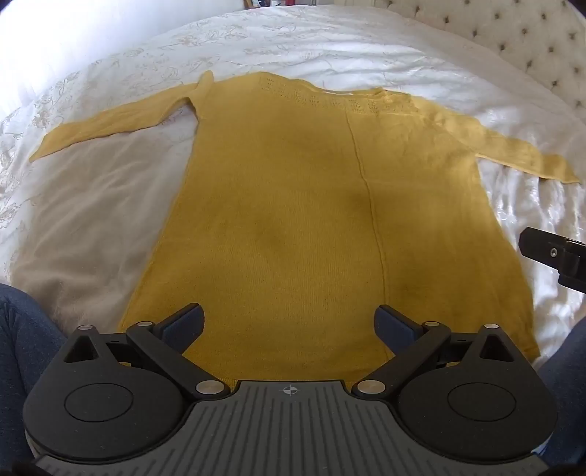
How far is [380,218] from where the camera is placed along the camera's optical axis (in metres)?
0.265

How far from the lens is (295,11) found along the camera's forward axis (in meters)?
0.760

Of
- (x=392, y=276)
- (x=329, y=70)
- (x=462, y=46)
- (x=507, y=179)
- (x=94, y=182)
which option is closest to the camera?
(x=392, y=276)

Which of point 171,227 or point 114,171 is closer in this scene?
point 171,227

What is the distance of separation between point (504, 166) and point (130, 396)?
55.3cm

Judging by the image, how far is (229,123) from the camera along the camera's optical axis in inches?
13.45

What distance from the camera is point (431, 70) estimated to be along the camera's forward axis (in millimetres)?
523

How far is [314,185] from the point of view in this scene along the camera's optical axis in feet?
0.939

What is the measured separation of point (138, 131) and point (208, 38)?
46.6 centimetres

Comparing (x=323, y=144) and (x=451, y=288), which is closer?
(x=451, y=288)

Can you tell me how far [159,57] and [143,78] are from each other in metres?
0.128

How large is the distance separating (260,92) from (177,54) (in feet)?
1.108

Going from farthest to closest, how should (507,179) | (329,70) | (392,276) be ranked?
1. (329,70)
2. (507,179)
3. (392,276)

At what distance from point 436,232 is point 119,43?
1609 millimetres

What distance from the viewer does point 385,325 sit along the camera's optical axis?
0.404 ft

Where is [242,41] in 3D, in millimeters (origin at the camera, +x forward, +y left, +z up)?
(552, 119, 519)

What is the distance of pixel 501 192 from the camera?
320 mm

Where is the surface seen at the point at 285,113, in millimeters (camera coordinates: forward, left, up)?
(366, 6, 191)

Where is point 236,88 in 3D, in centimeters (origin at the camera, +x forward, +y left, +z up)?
(40.5, 9.0, 26.6)

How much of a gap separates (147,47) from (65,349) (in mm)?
823

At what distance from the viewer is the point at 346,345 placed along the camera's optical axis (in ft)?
0.652

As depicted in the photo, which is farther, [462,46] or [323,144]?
[462,46]

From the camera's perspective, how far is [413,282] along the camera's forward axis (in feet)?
0.754
